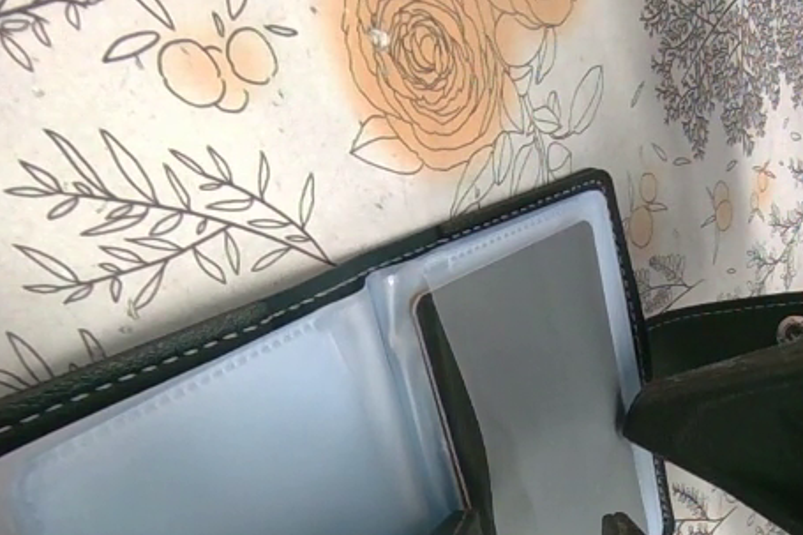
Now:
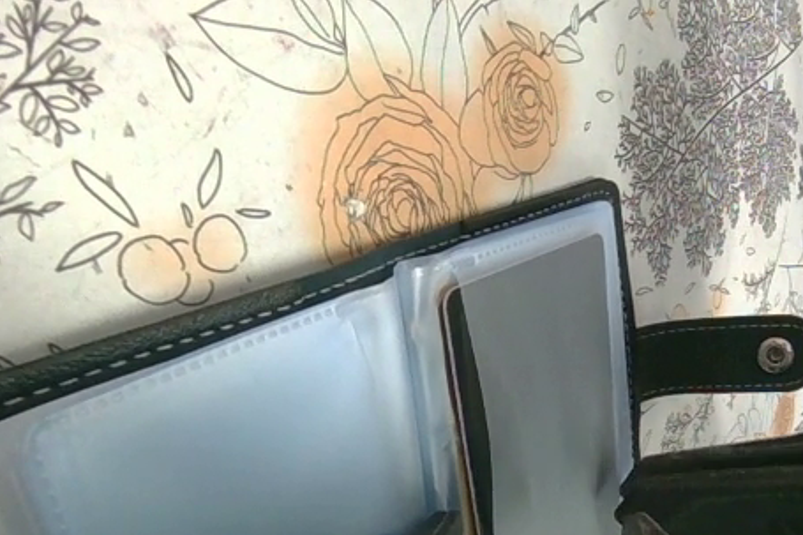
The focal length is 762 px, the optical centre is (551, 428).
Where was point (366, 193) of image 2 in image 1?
[388, 24]
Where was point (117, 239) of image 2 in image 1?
[154, 39]
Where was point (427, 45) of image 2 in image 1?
out of view
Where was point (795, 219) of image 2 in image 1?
out of view
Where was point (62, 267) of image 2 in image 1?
[107, 59]
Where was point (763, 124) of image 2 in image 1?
[800, 4]
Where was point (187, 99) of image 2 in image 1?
out of view
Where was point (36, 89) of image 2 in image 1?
out of view
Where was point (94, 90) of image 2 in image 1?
out of view
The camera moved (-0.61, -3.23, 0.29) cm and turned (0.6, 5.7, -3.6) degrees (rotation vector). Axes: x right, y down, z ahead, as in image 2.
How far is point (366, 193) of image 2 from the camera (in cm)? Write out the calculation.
In image 1: (388, 24)
Lens distortion: small
Corrected for the turn = (388, 24) rotated by (-0.6, -5.7, 3.6) degrees = (334, 12)
Parallax in y = 12 - 193 = -181 px
Pixels from centre = 12 - 428 = -416 px
Depth = (focal length * move down - pixels from centre * move ahead) / parallax = (762 * (-3.23) - (-416) * 0.29) / (-181) = (-2461.26 - (-120.64)) / (-181) = -2340.62 / (-181) = 12.9 cm
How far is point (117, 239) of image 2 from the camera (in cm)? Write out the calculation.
In image 1: (154, 39)
Lens distortion: small
Corrected for the turn = (154, 39) rotated by (-0.6, -5.7, 3.6) degrees = (82, -1)
Parallax in y = -1 - 239 = -240 px
Pixels from centre = -1 - 428 = -429 px
Depth = (focal length * move down - pixels from centre * move ahead) / parallax = (762 * (-3.23) - (-429) * 0.29) / (-240) = (-2461.26 - (-124.41)) / (-240) = -2336.85 / (-240) = 9.7 cm
